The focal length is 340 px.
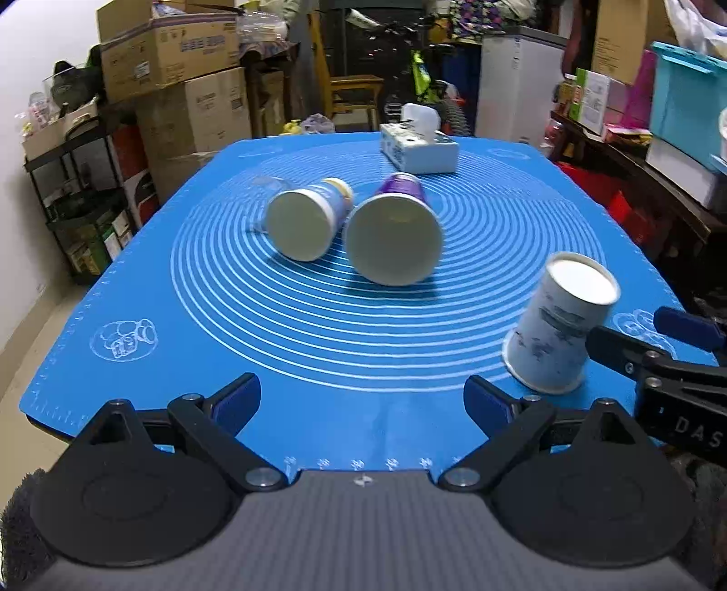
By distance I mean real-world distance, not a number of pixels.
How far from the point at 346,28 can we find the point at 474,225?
3.039 m

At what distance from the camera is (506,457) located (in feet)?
0.211

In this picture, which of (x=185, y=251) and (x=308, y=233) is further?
(x=185, y=251)

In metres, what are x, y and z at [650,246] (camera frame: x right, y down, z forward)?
(0.721, -0.126, 0.620)

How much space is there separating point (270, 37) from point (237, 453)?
168.8 cm

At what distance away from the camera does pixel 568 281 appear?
0.173 metres

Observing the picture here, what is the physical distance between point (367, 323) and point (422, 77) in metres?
1.322

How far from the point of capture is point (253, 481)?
0.188 feet

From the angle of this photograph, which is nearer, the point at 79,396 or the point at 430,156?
the point at 79,396

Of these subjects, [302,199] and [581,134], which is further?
[581,134]

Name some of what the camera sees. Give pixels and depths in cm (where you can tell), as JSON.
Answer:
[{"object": "clear plastic cup", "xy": [268, 188]}, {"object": "blue-and-white cup", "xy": [305, 222], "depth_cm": 29.5}, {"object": "tissue box", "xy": [418, 147], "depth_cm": 45.3}, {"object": "purple cup", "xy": [393, 245], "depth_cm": 26.9}]

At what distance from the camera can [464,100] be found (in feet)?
6.393

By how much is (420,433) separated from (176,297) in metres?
0.245

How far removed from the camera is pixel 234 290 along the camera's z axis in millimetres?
291

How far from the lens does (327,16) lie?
82.23 inches

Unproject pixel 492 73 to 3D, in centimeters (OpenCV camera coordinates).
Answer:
(69.7, -121.3, 145.9)

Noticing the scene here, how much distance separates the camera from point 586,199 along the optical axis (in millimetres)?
448

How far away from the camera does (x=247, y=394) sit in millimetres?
125
